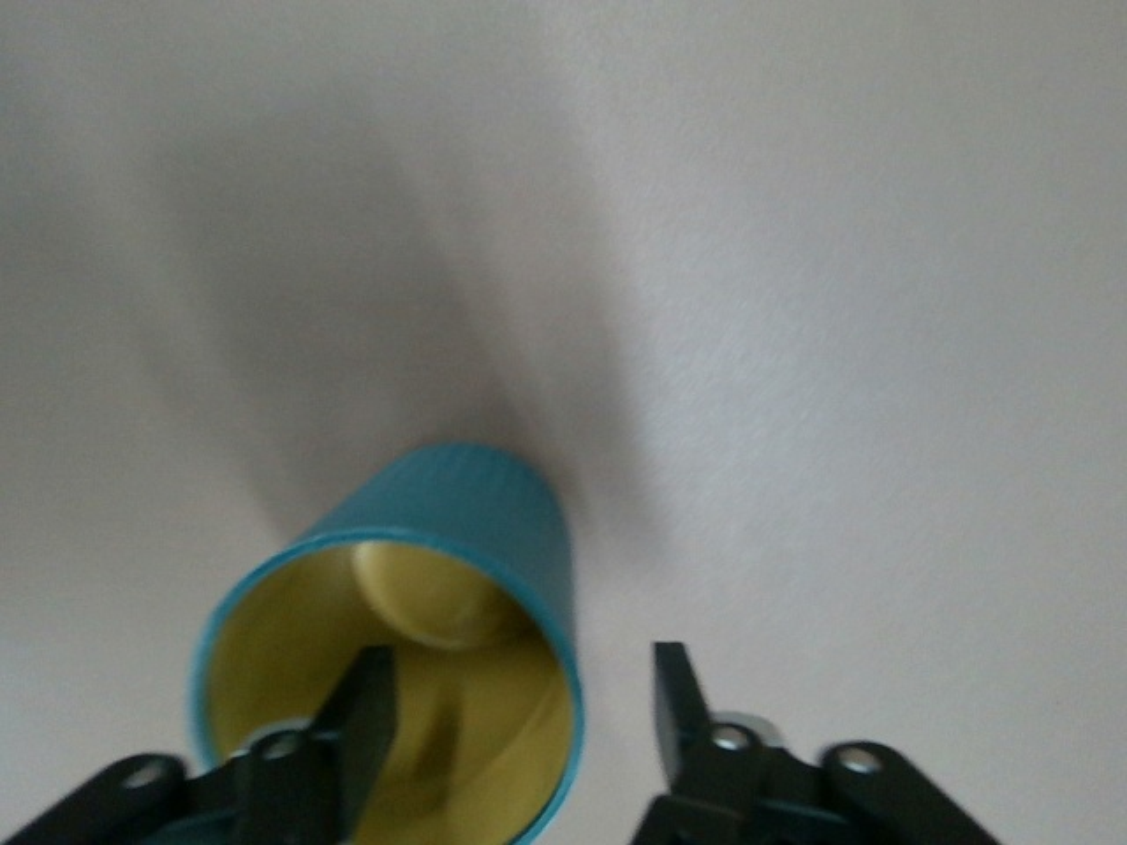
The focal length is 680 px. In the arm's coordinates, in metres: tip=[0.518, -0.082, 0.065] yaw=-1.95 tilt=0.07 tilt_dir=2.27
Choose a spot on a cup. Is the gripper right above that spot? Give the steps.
Cup: at (483, 743)
Spot straight below the gripper: (541, 563)
Error right in the picture ≈ -0.010 m
Error up in the picture ≈ -0.021 m
Picture right, in the arm's axes = (cos(yaw), sin(yaw)) = (cos(-1.95), sin(-1.95)) = (-0.370, -0.929)
Picture up, in the arm's axes = (-sin(yaw), cos(yaw)) = (0.929, -0.370)
Move = error right · picture right + error up · picture up = -0.010 · (-0.370, -0.929) + (-0.021) · (0.929, -0.370) = (-0.016, 0.017) m
New position = tip + move = (0.518, -0.082) + (-0.016, 0.017) = (0.502, -0.065) m
Distance to move = √((-0.016)² + 0.017²) = 0.023 m
Lined up (within 0.02 m)? 0.023 ≥ 0.02, so no
